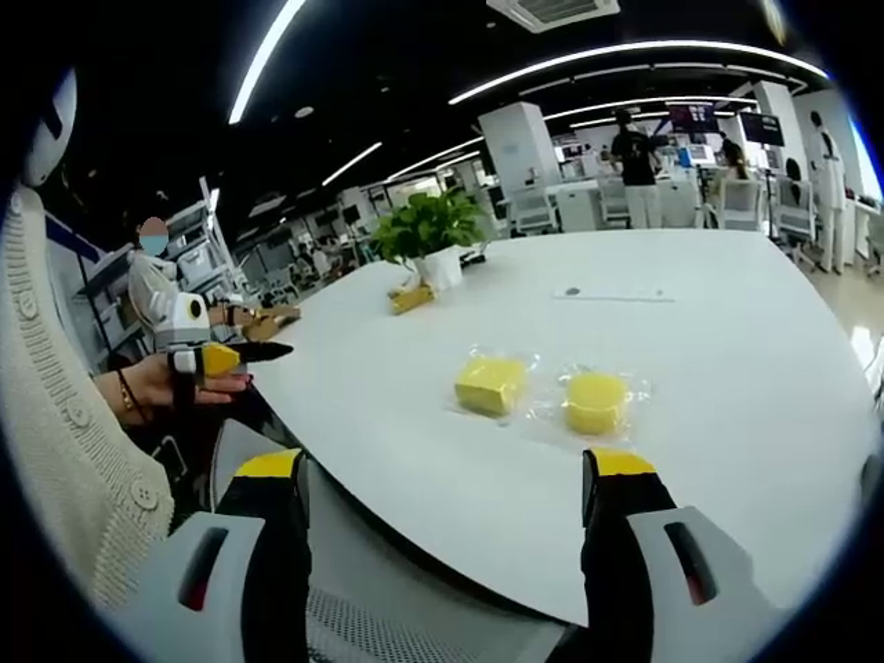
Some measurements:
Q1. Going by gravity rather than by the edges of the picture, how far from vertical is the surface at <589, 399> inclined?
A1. 86 deg

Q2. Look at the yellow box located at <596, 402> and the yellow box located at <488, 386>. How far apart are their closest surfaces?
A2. 3.1 in

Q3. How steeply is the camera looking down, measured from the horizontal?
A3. 25 deg

